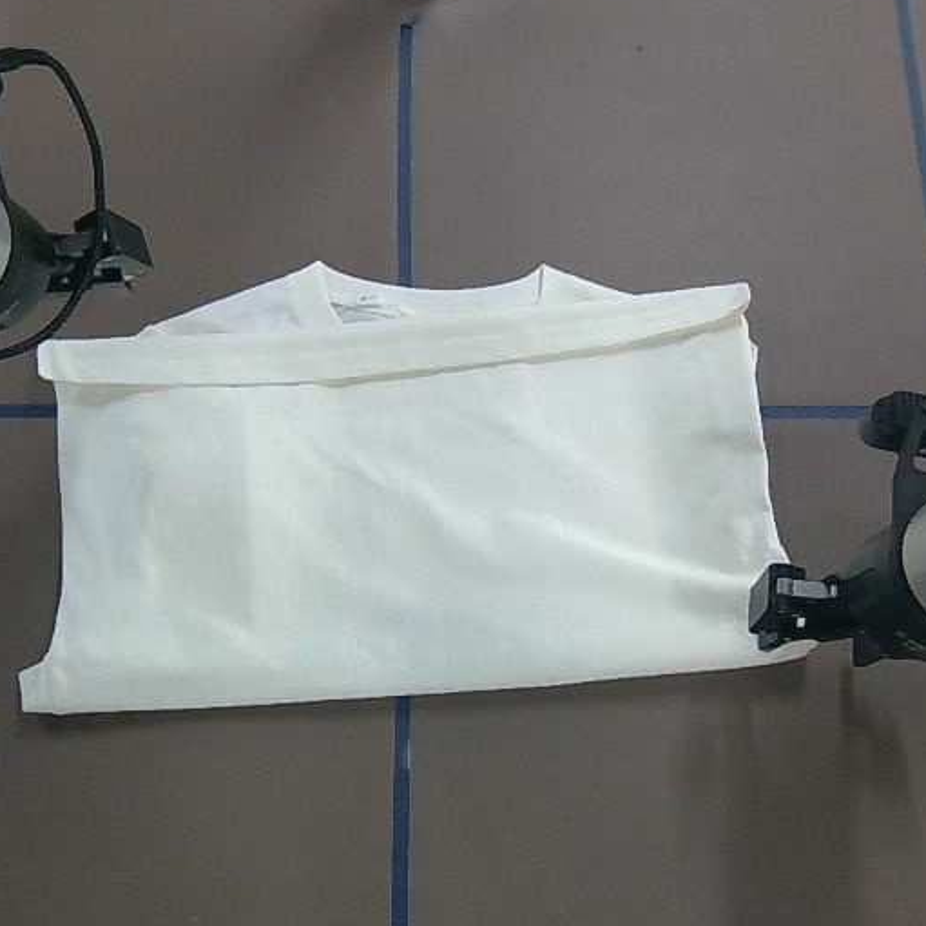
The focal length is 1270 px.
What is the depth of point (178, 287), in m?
0.934
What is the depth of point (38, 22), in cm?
102.3
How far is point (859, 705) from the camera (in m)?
0.826
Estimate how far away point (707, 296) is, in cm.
90.9
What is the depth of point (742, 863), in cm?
79.0
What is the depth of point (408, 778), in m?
0.803
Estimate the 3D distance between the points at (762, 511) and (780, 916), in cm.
26.4
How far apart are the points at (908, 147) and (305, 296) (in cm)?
48.3
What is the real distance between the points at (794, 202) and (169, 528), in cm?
53.4
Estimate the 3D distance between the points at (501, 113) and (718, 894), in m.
0.605
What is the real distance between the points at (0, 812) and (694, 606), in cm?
46.0
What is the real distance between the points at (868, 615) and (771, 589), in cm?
6.1
